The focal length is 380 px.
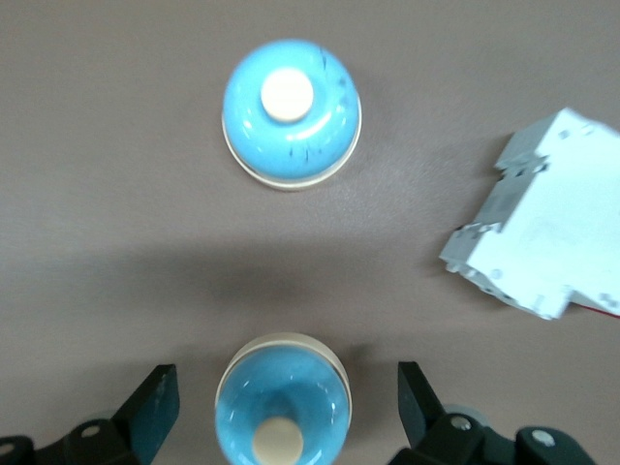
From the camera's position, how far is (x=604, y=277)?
14.8 centimetres

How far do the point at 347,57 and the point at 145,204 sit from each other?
121 mm

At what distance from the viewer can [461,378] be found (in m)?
0.183

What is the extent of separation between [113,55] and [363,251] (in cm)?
15.4

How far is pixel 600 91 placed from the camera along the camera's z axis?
0.181 meters

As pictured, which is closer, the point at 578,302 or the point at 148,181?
the point at 578,302

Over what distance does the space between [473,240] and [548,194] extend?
3.4cm

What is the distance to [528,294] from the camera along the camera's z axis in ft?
0.487

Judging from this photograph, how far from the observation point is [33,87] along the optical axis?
0.181 m

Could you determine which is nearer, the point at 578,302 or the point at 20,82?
the point at 578,302

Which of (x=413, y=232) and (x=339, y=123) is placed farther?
(x=413, y=232)

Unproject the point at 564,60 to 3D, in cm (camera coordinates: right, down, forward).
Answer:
(12.3, -8.5, 18.1)

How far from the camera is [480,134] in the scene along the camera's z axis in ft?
0.596

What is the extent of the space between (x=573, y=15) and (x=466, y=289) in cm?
14.3

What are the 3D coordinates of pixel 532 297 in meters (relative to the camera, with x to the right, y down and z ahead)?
(0.088, 0.025, 0.148)

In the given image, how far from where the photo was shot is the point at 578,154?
0.148 metres

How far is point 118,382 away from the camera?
183 mm
